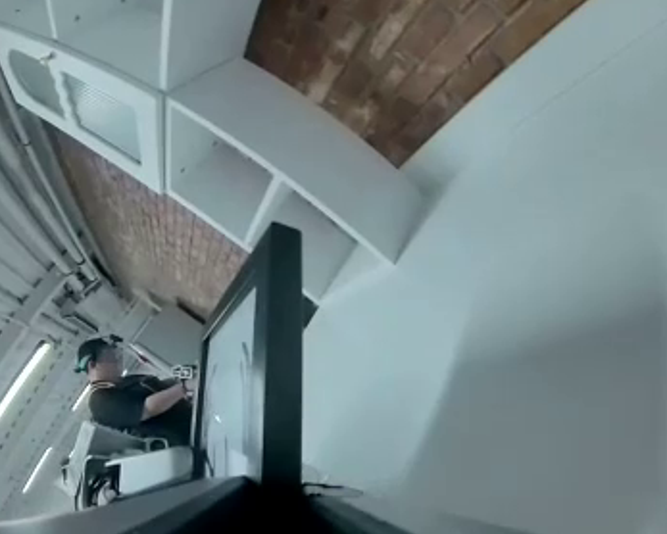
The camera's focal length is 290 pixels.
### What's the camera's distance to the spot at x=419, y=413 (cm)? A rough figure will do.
24cm

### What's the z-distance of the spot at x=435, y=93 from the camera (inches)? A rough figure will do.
23in

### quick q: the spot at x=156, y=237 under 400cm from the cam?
Yes

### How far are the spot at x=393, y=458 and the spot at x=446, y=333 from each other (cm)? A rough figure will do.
14cm

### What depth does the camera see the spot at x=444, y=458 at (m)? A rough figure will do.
0.19m

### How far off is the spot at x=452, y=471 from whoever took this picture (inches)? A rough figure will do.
7in

